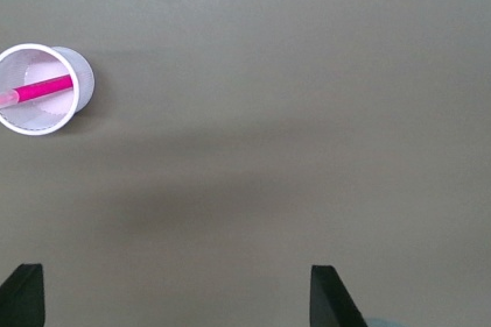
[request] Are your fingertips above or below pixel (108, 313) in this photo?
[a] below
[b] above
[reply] [b]
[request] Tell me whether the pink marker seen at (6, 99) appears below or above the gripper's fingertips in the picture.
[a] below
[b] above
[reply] [b]
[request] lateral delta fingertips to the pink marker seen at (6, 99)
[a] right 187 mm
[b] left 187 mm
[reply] [b]
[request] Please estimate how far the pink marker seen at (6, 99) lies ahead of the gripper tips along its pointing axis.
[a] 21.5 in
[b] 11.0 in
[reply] [b]
